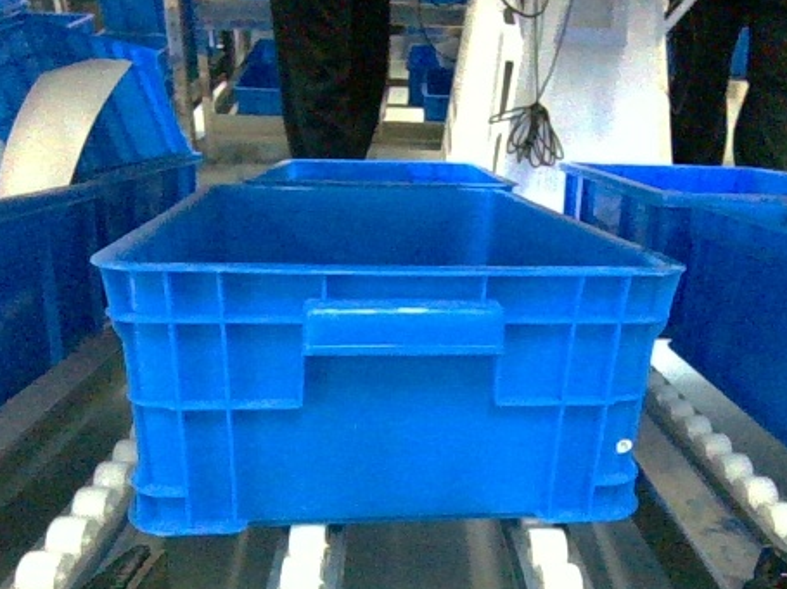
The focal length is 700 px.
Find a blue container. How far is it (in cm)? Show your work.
Pixel: (403, 351)
Edge pixels: (127, 363), (651, 344)
Span in the image = sqrt((651 - 127)^2 + (363 - 344)^2) = 524 px
Physical span ≈ 29.2 cm
Depth = focal length * physical span / span in the image = 700 * 29.2 / 524 = 39.0 cm
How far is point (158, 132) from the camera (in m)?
1.025
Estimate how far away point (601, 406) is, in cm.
40.6
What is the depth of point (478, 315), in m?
0.361
